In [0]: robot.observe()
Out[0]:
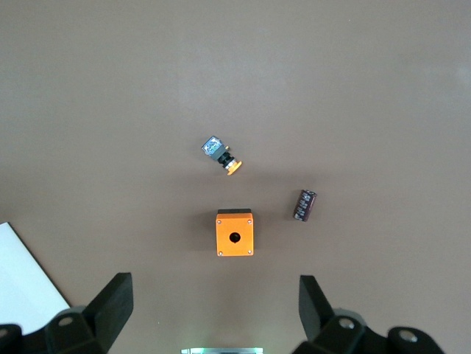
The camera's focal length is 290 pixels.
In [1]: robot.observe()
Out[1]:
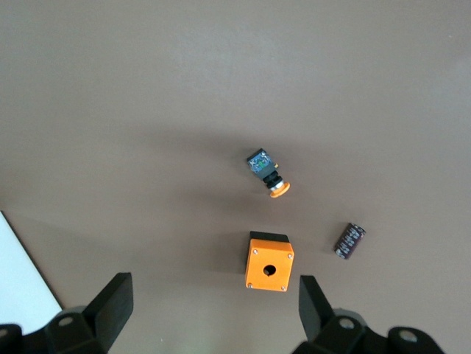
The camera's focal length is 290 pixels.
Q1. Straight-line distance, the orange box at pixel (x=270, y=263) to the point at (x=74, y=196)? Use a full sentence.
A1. In the real scene, the orange box at pixel (x=270, y=263) and the point at (x=74, y=196) are separated by 36.5 cm, point to point.

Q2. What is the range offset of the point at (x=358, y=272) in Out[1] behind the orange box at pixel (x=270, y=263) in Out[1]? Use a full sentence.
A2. Along the depth axis, the point at (x=358, y=272) in Out[1] lies beyond the orange box at pixel (x=270, y=263) in Out[1] by 7.8 cm.

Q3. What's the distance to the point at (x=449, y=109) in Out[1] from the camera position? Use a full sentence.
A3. The distance between the camera and the point at (x=449, y=109) in Out[1] comes out to 46.8 cm.

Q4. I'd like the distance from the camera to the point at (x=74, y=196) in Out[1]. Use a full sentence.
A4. The estimated depth of the point at (x=74, y=196) in Out[1] from the camera is 50.6 cm.

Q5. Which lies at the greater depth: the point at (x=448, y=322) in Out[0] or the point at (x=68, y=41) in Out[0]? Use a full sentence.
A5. Of the point at (x=448, y=322) in Out[0] and the point at (x=68, y=41) in Out[0], the one farther from the camera is the point at (x=448, y=322) in Out[0].

